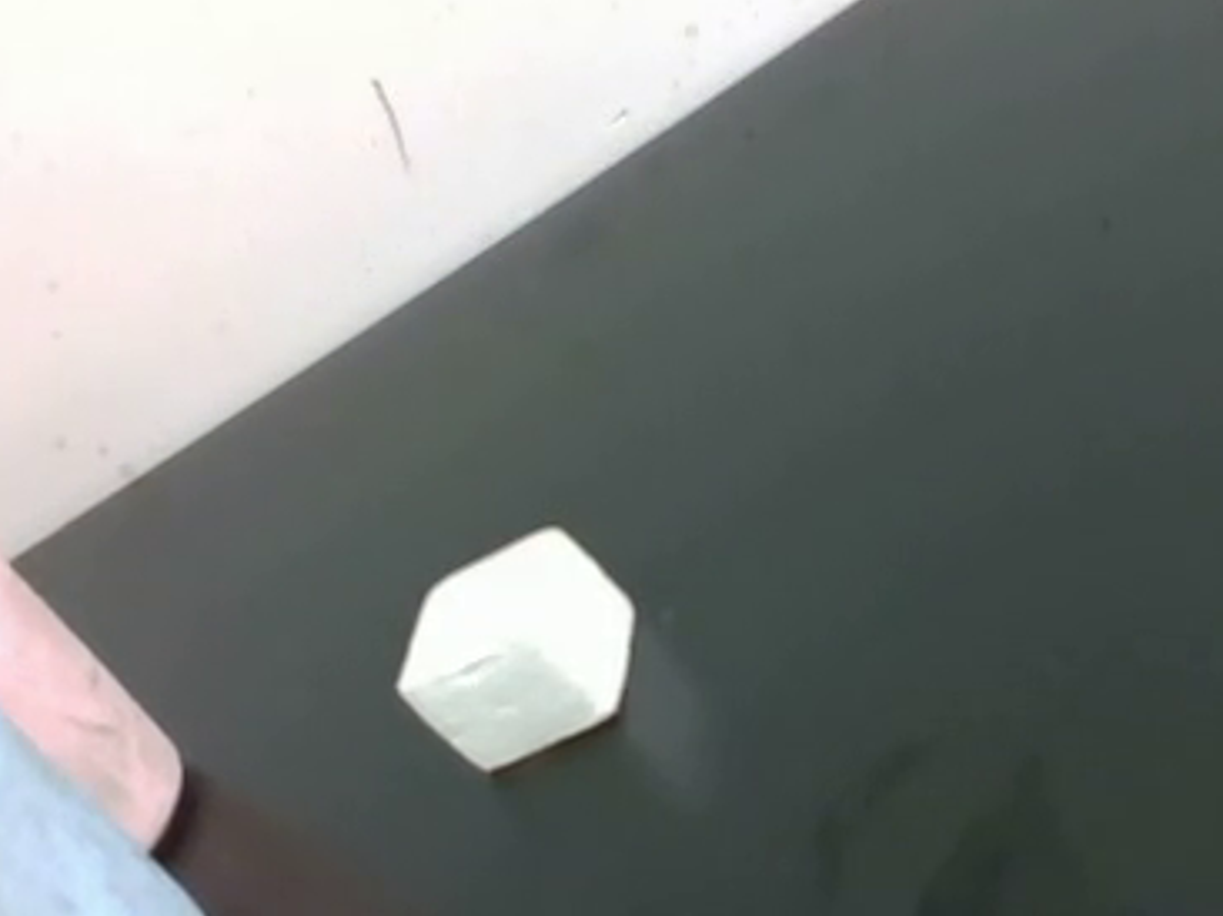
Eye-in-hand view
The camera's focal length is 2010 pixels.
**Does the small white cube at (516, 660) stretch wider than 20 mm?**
Yep

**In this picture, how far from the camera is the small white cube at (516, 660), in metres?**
0.387 m

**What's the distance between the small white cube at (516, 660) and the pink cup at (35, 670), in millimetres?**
125 mm

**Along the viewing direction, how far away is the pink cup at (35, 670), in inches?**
17.5 in

